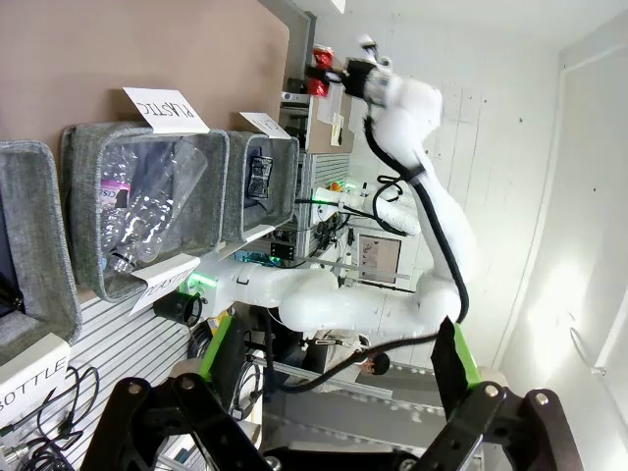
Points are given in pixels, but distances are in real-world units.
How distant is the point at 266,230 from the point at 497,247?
2.435m

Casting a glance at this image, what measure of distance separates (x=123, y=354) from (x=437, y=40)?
2.922 metres

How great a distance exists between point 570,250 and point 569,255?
0.115 feet

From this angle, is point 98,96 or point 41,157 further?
point 98,96

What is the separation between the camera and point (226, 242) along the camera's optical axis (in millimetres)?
737

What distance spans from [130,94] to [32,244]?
0.240 meters

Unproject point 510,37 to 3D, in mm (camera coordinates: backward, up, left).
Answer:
(-2174, 1717, -1512)

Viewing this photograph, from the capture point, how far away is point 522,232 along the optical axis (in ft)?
8.487

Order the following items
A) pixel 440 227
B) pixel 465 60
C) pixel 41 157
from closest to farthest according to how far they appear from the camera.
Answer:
pixel 41 157 < pixel 440 227 < pixel 465 60

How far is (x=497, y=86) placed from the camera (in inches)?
92.44

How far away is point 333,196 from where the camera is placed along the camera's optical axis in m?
2.123

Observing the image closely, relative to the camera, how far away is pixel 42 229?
0.309m

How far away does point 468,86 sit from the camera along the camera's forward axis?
2.428m

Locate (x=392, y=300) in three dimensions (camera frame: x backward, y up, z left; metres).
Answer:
(-0.800, -0.110, -0.166)

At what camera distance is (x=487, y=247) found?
2721 millimetres

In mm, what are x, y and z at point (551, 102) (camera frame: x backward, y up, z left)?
(-2215, 1193, -1828)

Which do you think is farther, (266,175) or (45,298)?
(266,175)

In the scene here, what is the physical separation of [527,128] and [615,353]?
1810 millimetres

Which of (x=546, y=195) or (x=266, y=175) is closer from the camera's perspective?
(x=266, y=175)

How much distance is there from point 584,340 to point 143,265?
233.7cm

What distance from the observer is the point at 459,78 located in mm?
2432

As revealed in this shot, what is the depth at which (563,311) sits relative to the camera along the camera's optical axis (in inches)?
81.12

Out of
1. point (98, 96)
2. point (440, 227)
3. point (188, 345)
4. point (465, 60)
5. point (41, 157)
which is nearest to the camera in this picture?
point (41, 157)
